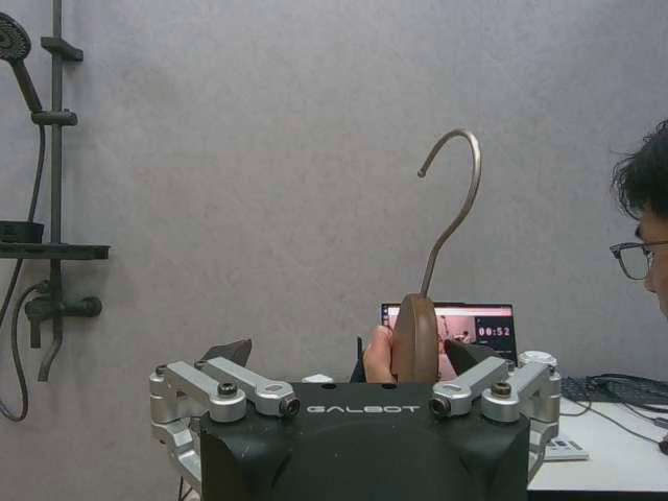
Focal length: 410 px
How far does the camera sit from the point at <532, 303>? Answer in a sentence.
The point at <532, 303> sits about 119.9 cm away.

depth from camera for the point at <307, 203>
Tell me briefly.
Approximately 118.0 cm.

If I'm looking through this camera, how far away is the point at <214, 309>? Tell me briefly.
Looks like 118.7 cm.

